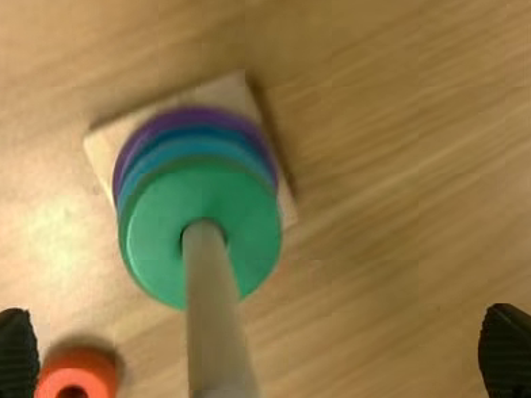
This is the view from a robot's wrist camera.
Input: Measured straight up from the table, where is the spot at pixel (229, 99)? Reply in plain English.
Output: Measured up from the table, the spot at pixel (229, 99) is at 2.1 cm.
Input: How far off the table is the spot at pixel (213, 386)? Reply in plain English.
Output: Relative to the table, the height of the spot at pixel (213, 386) is 18.6 cm.
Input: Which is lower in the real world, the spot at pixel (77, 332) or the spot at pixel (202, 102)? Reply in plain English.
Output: The one that's lower is the spot at pixel (77, 332).
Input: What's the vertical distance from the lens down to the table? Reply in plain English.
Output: The lens's height over the table is 27.6 cm.
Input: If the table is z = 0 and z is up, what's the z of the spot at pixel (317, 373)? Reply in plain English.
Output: Measured up from the table, the spot at pixel (317, 373) is at 0.0 cm.
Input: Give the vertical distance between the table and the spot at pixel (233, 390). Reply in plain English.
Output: Relative to the table, the height of the spot at pixel (233, 390) is 18.7 cm.
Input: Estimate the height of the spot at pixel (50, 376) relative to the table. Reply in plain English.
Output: The spot at pixel (50, 376) is 1.9 cm above the table.
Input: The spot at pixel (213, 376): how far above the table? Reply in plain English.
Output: Relative to the table, the height of the spot at pixel (213, 376) is 18.4 cm.
